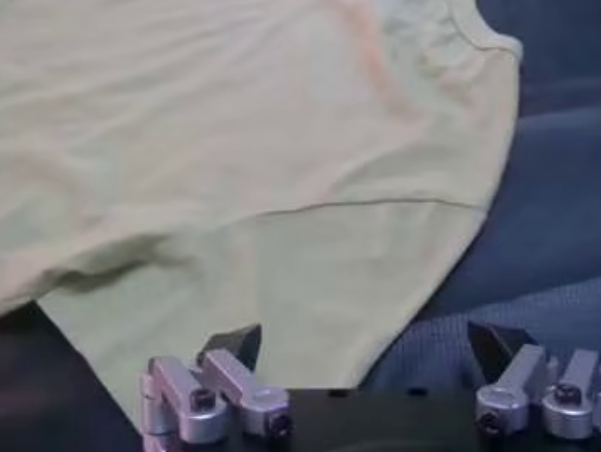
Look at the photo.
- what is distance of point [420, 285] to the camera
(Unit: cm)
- 26 centimetres
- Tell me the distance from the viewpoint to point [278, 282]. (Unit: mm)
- 282 millimetres
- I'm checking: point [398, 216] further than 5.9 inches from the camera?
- yep
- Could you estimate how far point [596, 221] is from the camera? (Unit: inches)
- 10 inches
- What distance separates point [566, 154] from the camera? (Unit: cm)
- 28 centimetres
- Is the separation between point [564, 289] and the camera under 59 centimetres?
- yep
